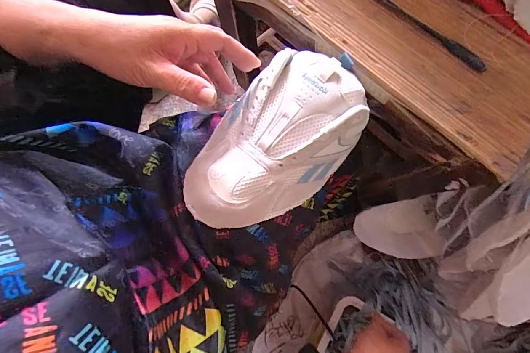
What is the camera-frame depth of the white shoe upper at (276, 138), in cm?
31.9
